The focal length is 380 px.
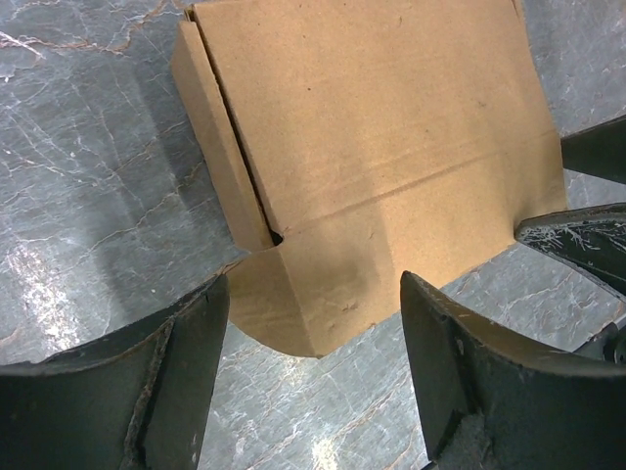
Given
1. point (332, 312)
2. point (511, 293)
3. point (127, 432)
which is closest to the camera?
point (127, 432)

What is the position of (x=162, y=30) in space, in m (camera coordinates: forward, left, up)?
(0.179, 0.073, 0.096)

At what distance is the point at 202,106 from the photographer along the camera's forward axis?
148 mm

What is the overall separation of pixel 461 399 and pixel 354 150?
0.339ft

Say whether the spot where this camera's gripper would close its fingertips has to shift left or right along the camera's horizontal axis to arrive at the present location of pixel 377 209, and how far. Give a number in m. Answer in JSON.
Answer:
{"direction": "right", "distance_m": 0.027}

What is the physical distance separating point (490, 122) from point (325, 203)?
4.16 inches

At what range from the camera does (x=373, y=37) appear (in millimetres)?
166

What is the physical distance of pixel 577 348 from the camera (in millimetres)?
338

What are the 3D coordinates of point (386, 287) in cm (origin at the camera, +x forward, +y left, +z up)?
(16.5, -2.9, -2.2)

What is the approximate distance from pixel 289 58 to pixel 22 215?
0.418ft

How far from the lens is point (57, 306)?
0.164 m

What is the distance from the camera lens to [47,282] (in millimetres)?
162

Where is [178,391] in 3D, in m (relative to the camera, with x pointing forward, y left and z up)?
(0.095, 0.035, -0.039)

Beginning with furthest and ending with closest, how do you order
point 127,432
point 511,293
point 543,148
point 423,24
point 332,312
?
point 511,293, point 543,148, point 423,24, point 332,312, point 127,432

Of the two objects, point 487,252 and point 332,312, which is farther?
point 487,252

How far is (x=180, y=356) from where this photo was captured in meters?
0.097

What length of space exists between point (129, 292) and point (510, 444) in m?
0.164

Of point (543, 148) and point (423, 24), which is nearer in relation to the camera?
point (423, 24)

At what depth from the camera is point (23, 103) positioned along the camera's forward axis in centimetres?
15.6

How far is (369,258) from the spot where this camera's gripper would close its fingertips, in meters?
0.027

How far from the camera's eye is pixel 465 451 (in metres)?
0.085

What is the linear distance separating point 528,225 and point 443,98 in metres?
0.077

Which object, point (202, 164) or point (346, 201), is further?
point (202, 164)

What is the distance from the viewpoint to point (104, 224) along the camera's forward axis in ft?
0.560

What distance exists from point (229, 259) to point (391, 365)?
12.6 cm

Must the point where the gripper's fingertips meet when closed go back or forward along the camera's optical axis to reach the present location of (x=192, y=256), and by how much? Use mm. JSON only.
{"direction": "forward", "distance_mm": 39}

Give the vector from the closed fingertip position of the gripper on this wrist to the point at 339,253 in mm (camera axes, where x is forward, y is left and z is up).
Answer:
(4, -11, 13)
